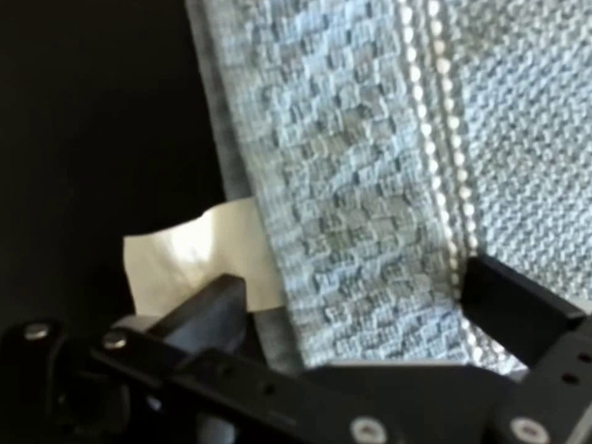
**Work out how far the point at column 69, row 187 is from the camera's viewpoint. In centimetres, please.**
It's roughly 12.2 cm from the lens.

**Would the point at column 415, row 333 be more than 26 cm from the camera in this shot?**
nope

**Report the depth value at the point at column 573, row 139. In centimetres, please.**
15.1 cm from the camera.

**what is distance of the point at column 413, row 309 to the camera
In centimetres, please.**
Maybe 14.5 cm.

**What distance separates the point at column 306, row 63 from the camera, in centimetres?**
About 12.6 cm.

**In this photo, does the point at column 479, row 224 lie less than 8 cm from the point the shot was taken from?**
nope

